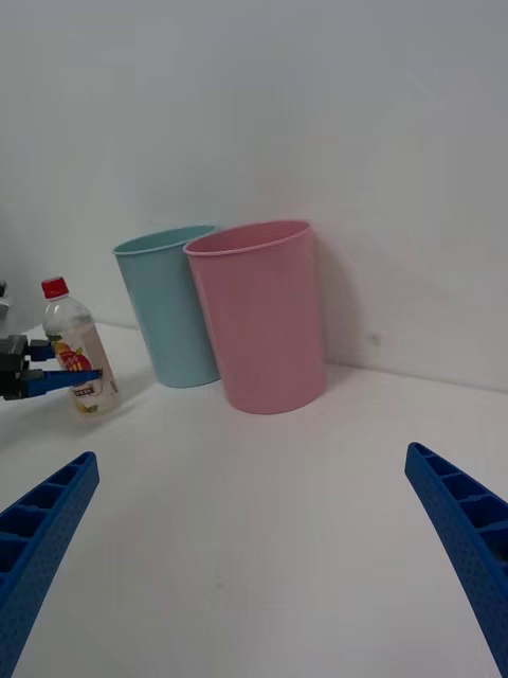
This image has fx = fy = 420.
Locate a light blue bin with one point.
(170, 306)
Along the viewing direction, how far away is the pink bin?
Close to 48.5 cm.
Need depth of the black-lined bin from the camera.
I don't see any black-lined bin in this image.
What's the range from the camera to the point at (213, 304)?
49.9 cm, roughly.
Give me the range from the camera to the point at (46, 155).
Approximately 85.0 cm.
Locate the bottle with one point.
(79, 354)
